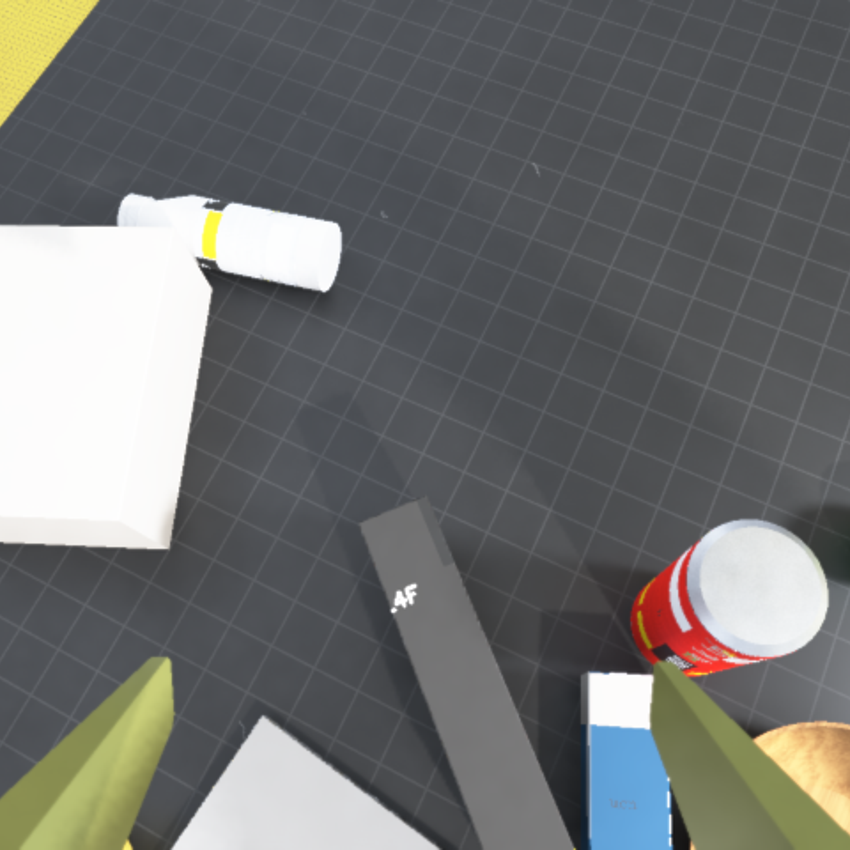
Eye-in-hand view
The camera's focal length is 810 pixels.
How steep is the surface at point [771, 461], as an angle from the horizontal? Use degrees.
approximately 0 degrees

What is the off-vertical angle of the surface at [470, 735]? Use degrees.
approximately 90 degrees

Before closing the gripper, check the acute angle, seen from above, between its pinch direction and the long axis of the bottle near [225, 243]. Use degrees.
approximately 15 degrees

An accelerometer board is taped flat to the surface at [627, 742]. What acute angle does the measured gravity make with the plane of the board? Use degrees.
approximately 90 degrees

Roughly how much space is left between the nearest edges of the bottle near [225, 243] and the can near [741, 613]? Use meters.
approximately 0.26 m

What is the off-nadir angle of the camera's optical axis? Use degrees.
approximately 21 degrees

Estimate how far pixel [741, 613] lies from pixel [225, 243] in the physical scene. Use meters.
approximately 0.36 m

